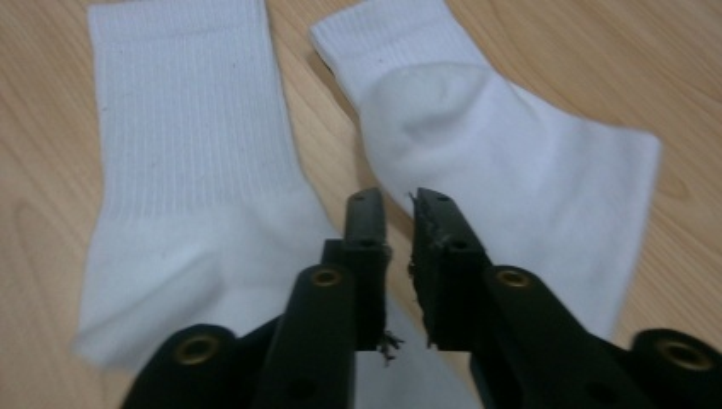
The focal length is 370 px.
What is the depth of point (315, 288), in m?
0.068
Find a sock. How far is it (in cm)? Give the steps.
Location: (545, 174)
Edges: (312, 33), (639, 245)
Apparent span = sqrt((639 - 312)^2 + (245 - 33)^2) = 390 px
Real span: about 16.0 cm
Distance = focal length * real span / apparent span = 370 * 16.0 / 390 = 15.2 cm
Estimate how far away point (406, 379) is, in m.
0.126
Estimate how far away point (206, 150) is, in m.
0.143
